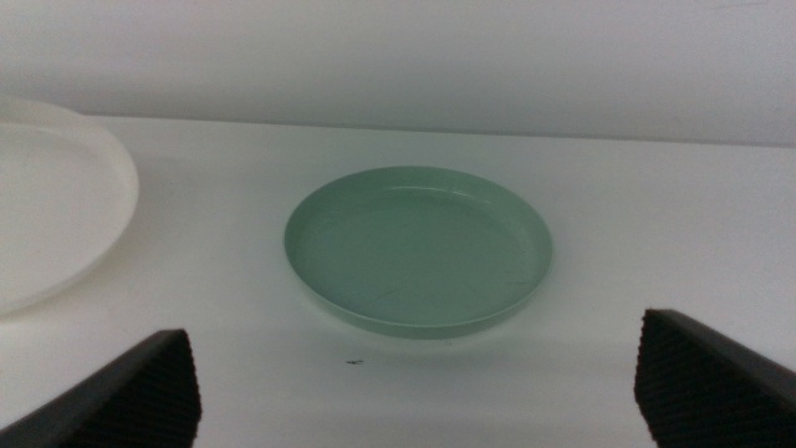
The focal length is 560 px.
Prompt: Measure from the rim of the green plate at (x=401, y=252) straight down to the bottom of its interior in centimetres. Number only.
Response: 1.4

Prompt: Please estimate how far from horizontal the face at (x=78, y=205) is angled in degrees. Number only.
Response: 2

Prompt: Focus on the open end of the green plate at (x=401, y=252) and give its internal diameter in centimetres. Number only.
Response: 17.6

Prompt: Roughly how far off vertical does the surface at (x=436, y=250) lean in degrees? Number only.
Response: 89

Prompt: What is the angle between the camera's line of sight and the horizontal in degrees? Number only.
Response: 35

